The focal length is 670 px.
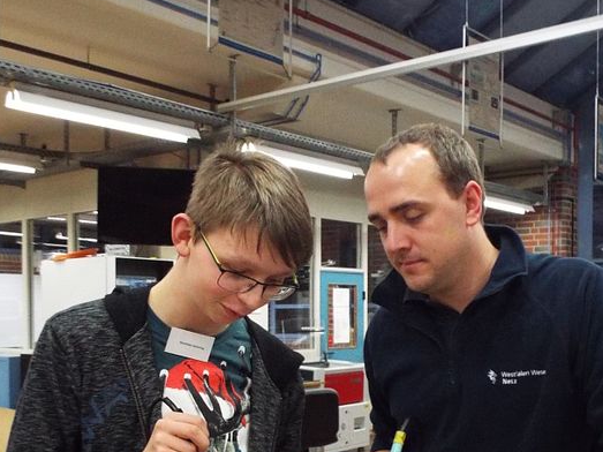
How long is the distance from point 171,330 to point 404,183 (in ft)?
1.71

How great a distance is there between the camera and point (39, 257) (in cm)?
788

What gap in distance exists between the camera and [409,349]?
145cm

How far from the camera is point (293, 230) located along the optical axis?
1111 millimetres

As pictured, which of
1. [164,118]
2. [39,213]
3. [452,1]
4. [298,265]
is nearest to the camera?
[298,265]

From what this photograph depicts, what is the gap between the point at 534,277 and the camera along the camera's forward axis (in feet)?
4.56

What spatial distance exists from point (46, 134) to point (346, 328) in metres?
4.08

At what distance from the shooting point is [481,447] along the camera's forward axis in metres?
1.32

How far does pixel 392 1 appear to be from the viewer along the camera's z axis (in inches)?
237

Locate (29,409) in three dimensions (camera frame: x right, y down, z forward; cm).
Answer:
(-41, 28, 102)

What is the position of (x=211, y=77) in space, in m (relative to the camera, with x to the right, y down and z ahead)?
(-0.74, -1.22, 5.51)

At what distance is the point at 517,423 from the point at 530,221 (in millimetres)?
7835

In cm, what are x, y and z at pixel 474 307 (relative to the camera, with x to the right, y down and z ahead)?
(36, 17, 137)

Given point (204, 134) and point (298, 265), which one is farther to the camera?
point (204, 134)

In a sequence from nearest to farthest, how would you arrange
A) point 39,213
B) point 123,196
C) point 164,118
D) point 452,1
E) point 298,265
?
point 298,265
point 123,196
point 164,118
point 452,1
point 39,213

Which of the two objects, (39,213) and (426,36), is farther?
(39,213)

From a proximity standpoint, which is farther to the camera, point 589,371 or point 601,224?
point 601,224

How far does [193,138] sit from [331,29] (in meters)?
1.62

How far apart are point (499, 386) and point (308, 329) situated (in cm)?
538

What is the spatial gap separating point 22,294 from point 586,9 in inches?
272

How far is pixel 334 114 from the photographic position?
20.5ft

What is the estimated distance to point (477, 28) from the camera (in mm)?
6479

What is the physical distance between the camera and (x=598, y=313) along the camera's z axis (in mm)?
1279
